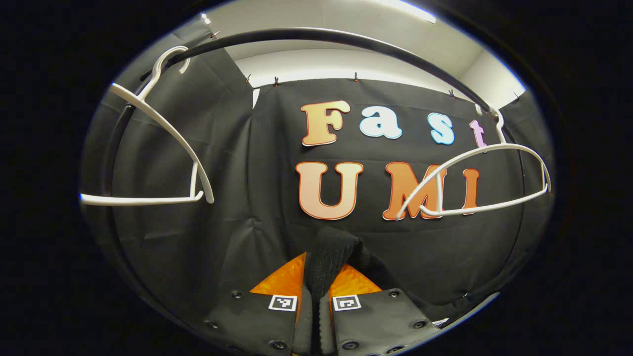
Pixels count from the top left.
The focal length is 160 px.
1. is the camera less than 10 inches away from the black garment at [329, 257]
yes
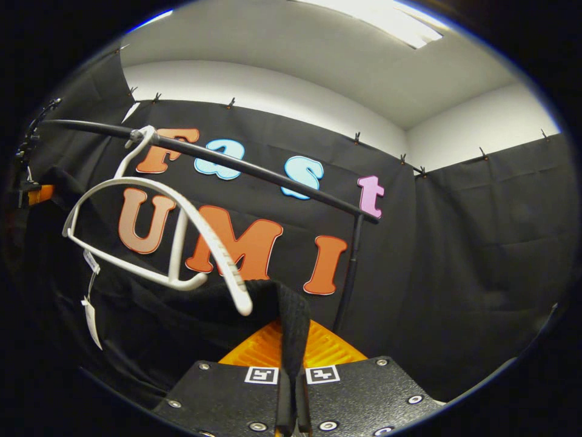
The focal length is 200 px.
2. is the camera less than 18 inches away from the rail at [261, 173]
yes
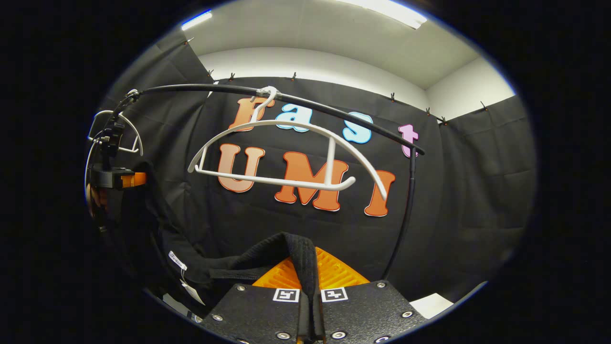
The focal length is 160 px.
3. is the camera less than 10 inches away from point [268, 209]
no
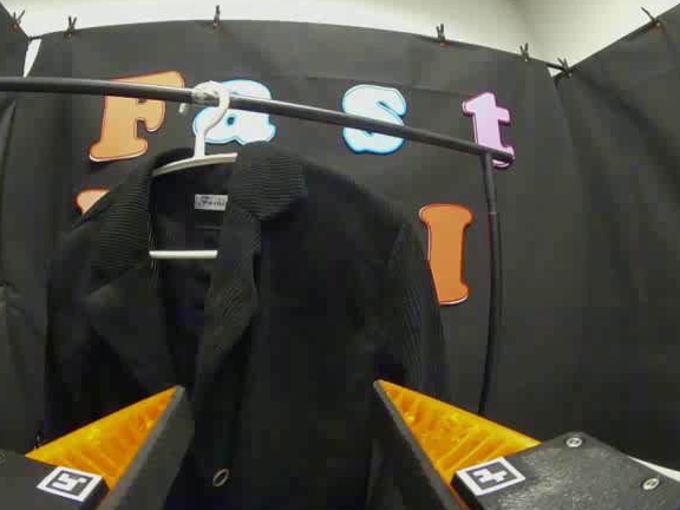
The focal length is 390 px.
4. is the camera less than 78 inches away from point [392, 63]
yes
